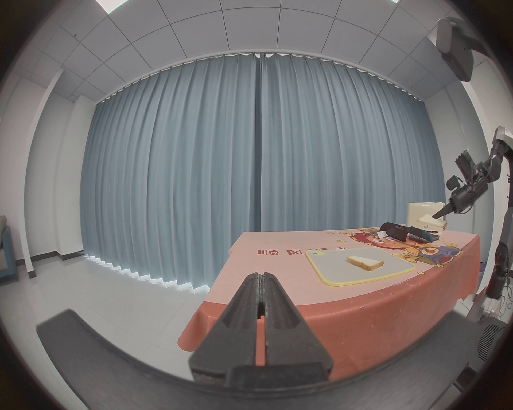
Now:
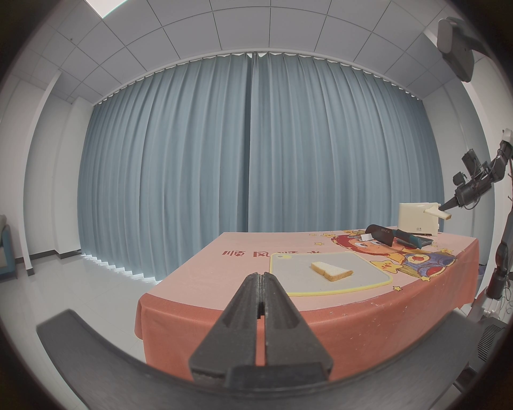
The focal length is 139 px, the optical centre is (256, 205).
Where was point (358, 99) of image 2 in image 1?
[363, 101]
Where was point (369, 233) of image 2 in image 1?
[384, 230]
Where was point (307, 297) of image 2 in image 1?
[357, 285]
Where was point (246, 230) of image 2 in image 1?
[258, 229]
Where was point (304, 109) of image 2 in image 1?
[313, 110]
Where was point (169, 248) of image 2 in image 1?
[179, 248]
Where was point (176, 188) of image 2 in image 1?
[186, 188]
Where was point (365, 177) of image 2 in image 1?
[371, 177]
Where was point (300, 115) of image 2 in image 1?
[309, 116]
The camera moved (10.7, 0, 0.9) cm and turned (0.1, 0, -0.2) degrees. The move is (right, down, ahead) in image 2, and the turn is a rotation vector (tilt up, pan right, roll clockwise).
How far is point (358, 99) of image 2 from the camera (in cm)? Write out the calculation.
Same point in image 1: (363, 101)
Lens distortion: too large to triangulate
Depth by eye ≈ 119.8 cm
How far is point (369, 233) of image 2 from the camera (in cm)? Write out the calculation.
Same point in image 1: (384, 230)
Lens distortion: too large to triangulate
Depth by eye ≈ 49.4 cm
